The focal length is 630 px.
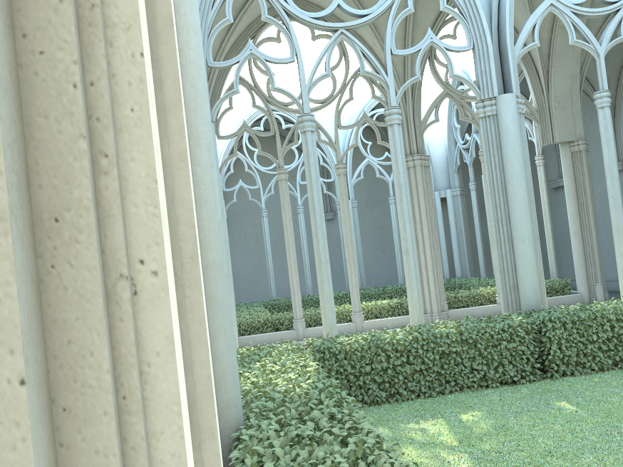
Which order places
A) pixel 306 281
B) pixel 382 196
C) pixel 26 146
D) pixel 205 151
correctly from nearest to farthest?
pixel 26 146 → pixel 205 151 → pixel 306 281 → pixel 382 196

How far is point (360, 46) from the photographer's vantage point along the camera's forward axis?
917cm

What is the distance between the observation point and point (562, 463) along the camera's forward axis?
199 inches

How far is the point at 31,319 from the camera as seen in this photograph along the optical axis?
14.7 inches

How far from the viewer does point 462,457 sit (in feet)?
18.0

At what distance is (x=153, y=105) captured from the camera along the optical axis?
48cm

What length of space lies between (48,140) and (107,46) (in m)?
0.08

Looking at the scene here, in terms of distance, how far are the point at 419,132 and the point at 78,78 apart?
1403 centimetres

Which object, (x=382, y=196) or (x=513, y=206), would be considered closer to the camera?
(x=513, y=206)

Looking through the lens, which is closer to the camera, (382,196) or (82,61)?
(82,61)

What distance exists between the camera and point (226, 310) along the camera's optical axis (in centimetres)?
417

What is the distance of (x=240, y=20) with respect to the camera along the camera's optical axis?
498 inches

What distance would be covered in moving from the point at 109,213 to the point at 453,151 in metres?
22.5

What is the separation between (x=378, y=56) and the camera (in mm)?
13971

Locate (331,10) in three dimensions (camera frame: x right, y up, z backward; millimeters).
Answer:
(293, 3210, -9152)

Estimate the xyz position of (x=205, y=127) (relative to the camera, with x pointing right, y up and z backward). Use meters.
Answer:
(-0.70, 0.71, -4.24)

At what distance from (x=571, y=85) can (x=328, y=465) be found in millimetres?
13401

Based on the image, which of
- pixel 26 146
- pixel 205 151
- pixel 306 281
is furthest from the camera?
pixel 306 281

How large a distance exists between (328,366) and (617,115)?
15770 mm

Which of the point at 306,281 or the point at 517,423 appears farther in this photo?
the point at 306,281

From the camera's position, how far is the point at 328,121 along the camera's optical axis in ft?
77.8

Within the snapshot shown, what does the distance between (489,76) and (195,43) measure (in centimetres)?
617

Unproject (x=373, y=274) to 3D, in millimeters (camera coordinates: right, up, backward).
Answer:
(2604, -1732, -26614)
